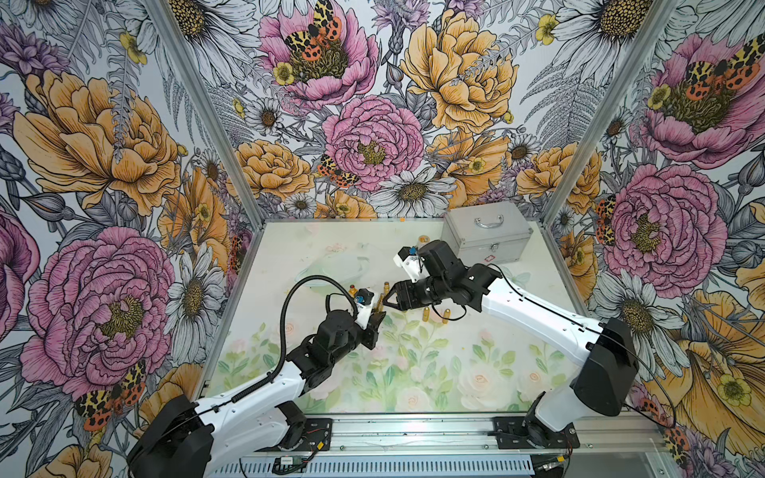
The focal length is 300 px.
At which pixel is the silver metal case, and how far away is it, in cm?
(502, 230), 100.4 cm
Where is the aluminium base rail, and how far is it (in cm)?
(416, 447), 76.8 cm
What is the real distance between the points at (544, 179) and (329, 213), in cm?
84.9
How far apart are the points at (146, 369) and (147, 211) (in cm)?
36.4
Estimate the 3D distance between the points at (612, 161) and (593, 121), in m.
0.146
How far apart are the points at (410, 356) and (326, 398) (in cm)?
25.8
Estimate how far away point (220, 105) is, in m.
0.915
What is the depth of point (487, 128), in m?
0.980
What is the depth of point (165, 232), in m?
0.759
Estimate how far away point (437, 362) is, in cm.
87.4
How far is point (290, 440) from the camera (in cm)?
65.5
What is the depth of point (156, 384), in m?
0.728
